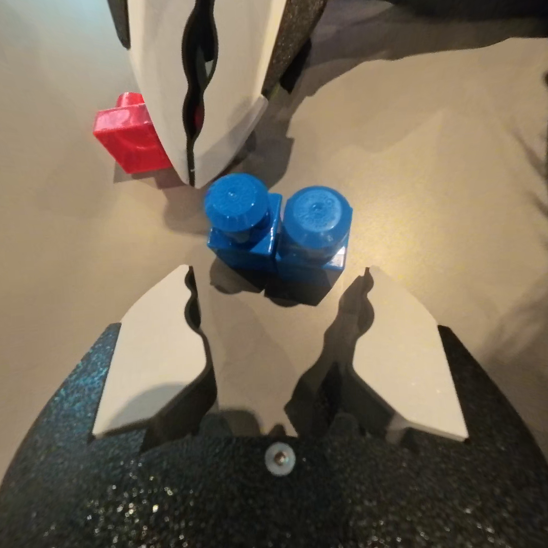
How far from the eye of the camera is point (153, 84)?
0.378 feet

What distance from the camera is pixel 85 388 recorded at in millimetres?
66

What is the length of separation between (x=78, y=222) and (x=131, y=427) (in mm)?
167

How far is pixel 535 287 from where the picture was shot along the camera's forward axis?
13.7 cm

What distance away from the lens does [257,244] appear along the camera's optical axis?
0.382ft

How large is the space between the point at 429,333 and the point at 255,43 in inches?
5.07

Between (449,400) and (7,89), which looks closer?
(449,400)

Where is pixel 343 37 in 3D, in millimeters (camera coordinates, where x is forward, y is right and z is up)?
(194, 52, 175)

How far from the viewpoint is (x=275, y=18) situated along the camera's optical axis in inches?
4.01

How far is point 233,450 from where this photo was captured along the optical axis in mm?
50

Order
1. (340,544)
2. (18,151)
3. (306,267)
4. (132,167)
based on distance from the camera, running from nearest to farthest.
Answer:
1. (340,544)
2. (306,267)
3. (132,167)
4. (18,151)

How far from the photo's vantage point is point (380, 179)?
0.533ft

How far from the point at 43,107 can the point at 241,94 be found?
0.627ft

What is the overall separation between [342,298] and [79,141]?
0.217 meters

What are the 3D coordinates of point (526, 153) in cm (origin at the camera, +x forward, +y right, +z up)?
(15.7, 15.6, 7.4)

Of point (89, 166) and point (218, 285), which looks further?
point (89, 166)

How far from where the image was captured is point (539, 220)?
0.146 metres

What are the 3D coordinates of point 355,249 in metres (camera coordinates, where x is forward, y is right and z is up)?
(0.152, 0.049, 0.014)

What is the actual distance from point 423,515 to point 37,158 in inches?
10.88

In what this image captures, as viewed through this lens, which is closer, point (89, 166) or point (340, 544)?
point (340, 544)

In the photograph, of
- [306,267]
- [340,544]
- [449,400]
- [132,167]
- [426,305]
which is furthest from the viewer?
[132,167]

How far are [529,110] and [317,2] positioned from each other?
0.162 m

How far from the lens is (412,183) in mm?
160
